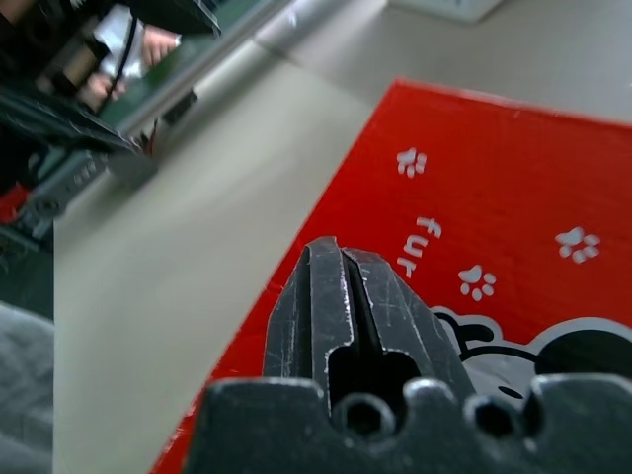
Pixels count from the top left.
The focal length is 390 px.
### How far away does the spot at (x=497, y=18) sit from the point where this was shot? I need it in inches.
About 11.8in.

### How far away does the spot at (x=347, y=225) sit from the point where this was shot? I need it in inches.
About 6.1in.

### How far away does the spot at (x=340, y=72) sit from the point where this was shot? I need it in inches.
About 15.3in.

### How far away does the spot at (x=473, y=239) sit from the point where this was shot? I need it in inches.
About 5.3in.

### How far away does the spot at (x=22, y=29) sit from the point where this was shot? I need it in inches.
About 6.8in.

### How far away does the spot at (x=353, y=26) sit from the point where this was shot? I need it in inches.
About 15.9in.

